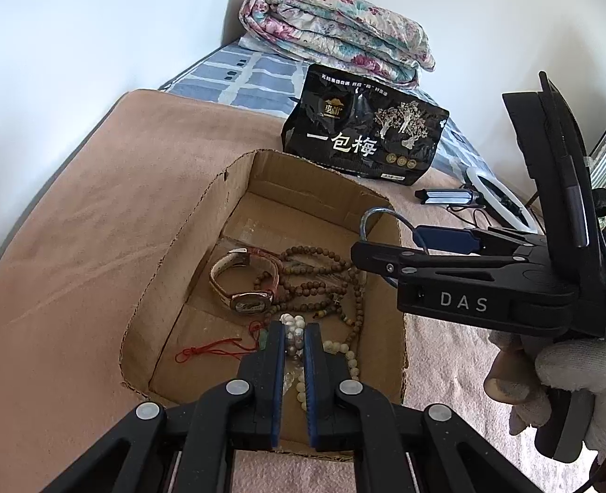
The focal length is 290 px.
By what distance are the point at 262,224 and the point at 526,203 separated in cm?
219.4

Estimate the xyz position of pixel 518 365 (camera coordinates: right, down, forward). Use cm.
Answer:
(12.5, 6.6, 12.1)

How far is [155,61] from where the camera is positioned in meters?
0.45

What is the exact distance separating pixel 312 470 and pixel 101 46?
1.805ft

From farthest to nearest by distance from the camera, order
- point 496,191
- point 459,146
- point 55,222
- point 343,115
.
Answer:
point 459,146 → point 496,191 → point 343,115 → point 55,222

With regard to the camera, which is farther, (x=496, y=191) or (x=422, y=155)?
(x=496, y=191)

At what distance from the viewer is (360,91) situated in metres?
0.35

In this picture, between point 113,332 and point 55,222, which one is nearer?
point 113,332

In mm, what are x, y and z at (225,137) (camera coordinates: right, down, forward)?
(-114, -162, 397)

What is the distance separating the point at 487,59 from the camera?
3.803ft

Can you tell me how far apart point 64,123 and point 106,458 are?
1.309ft

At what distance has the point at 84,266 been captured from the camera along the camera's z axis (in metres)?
0.21

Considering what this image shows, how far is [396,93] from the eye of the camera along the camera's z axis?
0.35 meters

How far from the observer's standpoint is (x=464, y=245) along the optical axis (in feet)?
0.64

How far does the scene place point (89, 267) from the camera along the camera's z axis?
20.8 centimetres

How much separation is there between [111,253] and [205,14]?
74.5cm

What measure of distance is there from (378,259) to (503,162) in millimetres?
2149

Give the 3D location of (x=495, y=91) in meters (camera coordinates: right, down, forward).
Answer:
(1.193, -0.962, 1.296)

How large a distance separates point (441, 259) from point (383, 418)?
0.297ft

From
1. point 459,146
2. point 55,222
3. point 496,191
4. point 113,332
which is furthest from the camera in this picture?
point 459,146

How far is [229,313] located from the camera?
0.748ft

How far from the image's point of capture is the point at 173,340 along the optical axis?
0.20 metres

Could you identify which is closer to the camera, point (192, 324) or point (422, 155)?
point (192, 324)
